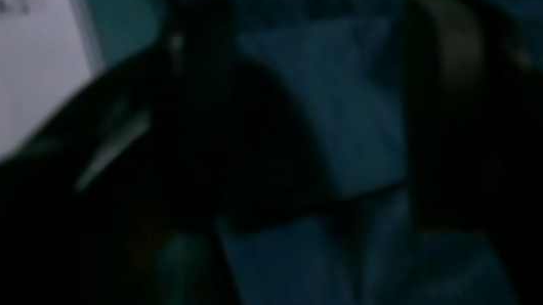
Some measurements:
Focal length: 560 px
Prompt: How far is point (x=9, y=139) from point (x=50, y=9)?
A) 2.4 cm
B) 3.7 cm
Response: B) 3.7 cm

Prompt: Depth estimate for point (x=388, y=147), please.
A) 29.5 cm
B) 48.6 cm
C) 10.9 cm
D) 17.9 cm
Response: D) 17.9 cm

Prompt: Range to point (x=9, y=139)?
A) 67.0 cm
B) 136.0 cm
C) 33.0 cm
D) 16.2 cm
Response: D) 16.2 cm

